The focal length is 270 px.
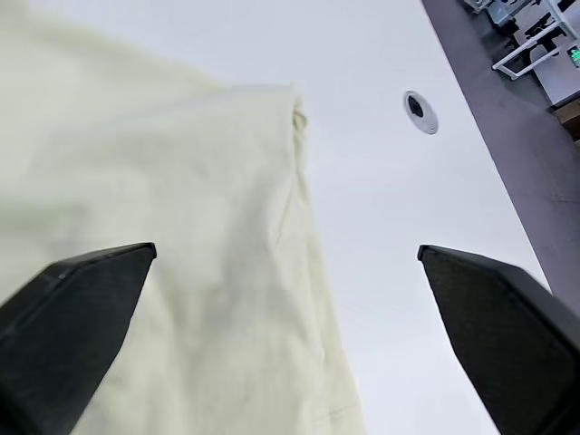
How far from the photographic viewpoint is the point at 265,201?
0.573 feet

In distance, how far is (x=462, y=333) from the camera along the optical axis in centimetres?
7.5

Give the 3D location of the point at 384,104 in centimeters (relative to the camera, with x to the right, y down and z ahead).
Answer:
(10.5, -14.1, 30.3)

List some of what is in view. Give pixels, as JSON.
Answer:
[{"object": "T-shirt", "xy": [163, 271]}]

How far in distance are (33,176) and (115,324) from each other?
9.4cm

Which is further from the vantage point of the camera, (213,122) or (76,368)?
(213,122)

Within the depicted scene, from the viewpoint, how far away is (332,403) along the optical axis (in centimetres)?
15.1

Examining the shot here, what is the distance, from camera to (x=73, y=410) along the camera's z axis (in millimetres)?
63

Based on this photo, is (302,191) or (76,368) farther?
(302,191)

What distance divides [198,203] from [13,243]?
0.079m

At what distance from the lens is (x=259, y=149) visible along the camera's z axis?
0.620 ft

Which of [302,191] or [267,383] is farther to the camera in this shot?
[302,191]

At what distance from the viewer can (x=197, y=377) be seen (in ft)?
0.423

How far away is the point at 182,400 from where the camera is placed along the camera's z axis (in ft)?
0.406

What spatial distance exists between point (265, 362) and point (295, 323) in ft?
0.084

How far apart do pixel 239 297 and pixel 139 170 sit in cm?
8.6

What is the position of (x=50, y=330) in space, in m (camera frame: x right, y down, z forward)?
(-0.049, 0.020, 0.056)

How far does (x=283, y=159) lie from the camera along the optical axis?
196 millimetres
